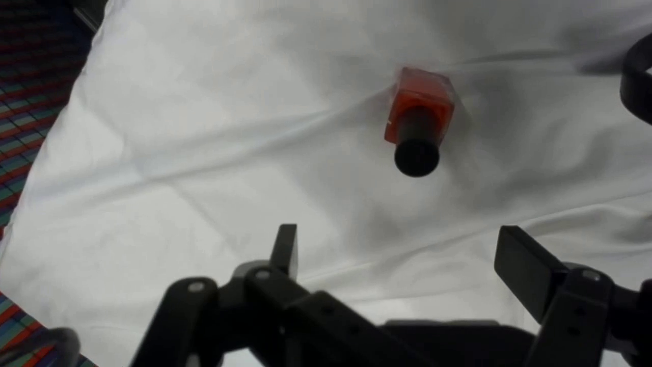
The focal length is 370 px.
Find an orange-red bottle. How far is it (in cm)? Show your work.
Location: (424, 105)
Edge pixels: (389, 116), (446, 130)
Size in pixels = sqrt((446 - 389)**2 + (130 - 116)**2) = 59 px
Actual size ~ 2.7 cm
Distance from the camera = focal length * actual size / size in pixels = 370 * 2.7 / 59 = 16.9 cm
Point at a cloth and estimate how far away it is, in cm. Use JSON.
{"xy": [216, 143], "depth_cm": 25.4}
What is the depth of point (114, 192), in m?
0.29
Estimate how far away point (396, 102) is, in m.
0.17
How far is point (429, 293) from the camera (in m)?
0.27
